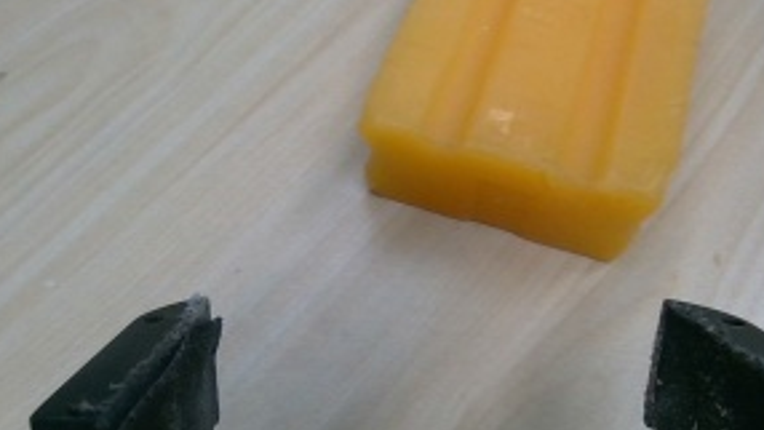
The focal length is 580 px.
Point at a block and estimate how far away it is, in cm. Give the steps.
Pixel: (543, 89)
Edges: (379, 69), (684, 124)
Apparent span = sqrt((684 - 379)^2 + (124 - 69)^2) = 310 px
Real span ≈ 7.1 cm
Depth = focal length * real span / apparent span = 580 * 7.1 / 310 = 13.3 cm
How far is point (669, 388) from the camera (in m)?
0.09
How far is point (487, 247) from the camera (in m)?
0.15
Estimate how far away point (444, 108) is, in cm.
13.3
